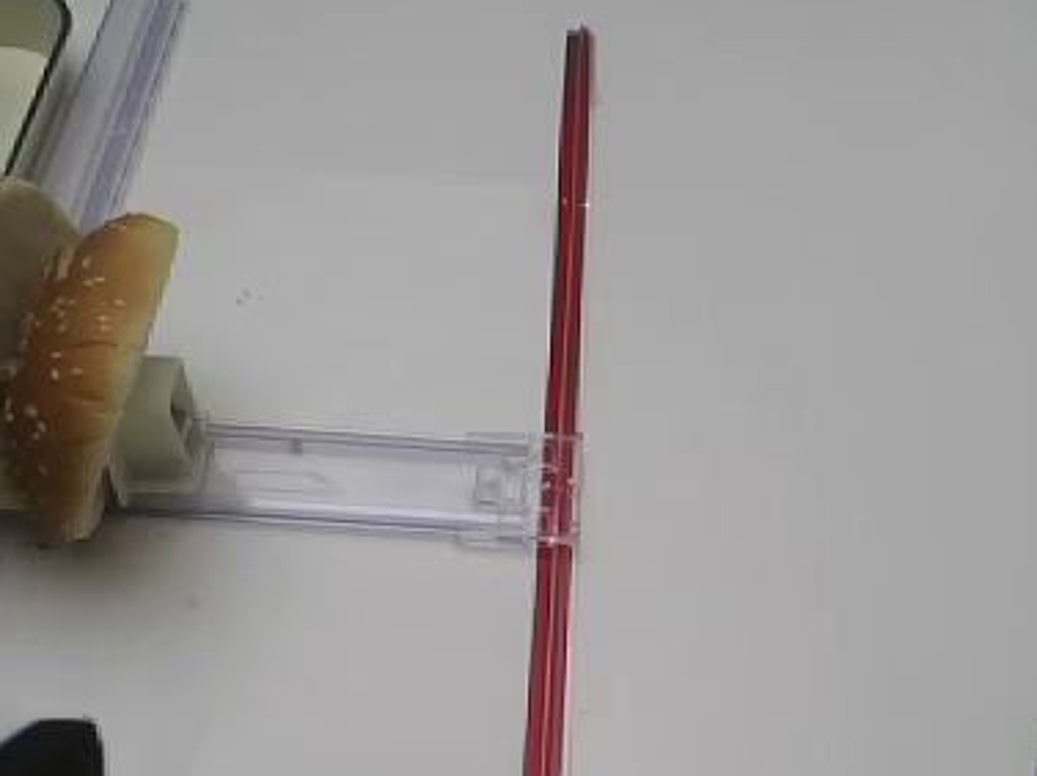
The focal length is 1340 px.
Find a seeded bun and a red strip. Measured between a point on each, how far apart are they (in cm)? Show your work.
Seeded bun: at (86, 334), depth ~ 32.9 cm
Red strip: at (546, 738), depth ~ 36.3 cm
Difference in the image plane ~ 15.4 cm
Depth difference = 36.3 - 32.9 = 3.4 cm
Distance = sqrt(difference in the image plane**2 + depth difference**2) = sqrt(15.4**2 + 3.4**2) = 15.8 cm
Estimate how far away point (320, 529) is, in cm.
39.7
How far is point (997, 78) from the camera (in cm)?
54.4
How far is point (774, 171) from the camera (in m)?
0.503
